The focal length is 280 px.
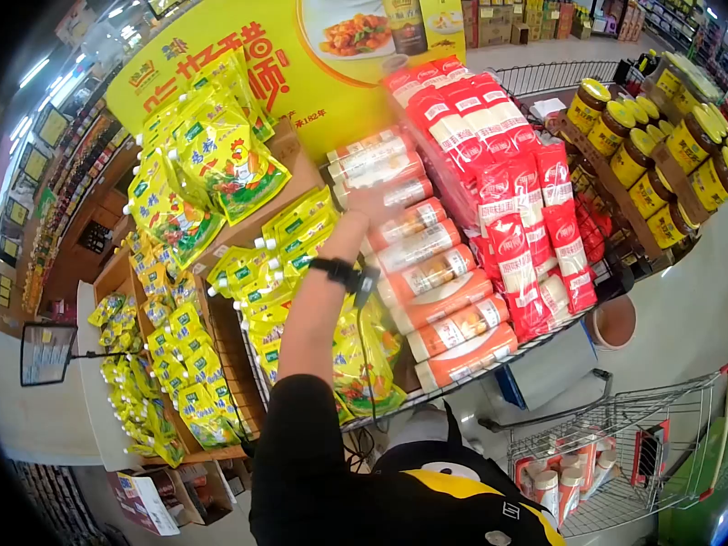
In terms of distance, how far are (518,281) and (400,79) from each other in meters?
0.593

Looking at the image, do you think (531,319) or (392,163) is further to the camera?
(392,163)

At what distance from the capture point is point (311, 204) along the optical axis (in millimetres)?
568

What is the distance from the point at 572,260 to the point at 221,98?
0.842 m

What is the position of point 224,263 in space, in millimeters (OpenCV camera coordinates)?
(-345, -24, 628)

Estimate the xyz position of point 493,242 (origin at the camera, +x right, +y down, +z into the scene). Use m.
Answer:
(0.265, -0.064, 0.531)

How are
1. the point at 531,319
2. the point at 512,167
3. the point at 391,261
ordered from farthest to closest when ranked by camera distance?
the point at 391,261 > the point at 531,319 > the point at 512,167

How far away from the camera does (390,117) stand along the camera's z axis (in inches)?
30.14

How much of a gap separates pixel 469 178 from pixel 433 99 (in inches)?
8.69

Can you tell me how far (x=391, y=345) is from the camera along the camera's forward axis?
24.37 inches

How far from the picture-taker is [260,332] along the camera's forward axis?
653 mm

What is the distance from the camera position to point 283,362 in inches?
13.44

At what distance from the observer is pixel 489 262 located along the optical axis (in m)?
0.565

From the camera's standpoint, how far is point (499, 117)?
19.91 inches

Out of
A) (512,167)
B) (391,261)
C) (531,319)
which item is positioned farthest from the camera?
(391,261)

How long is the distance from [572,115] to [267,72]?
31.40 inches

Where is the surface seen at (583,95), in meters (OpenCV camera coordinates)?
(0.514, -0.435, 0.409)

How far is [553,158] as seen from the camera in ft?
1.542

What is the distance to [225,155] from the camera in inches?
19.09

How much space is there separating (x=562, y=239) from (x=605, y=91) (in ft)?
1.351

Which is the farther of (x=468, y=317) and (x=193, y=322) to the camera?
(x=193, y=322)

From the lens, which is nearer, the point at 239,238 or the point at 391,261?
the point at 239,238

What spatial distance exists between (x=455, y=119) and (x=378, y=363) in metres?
0.564
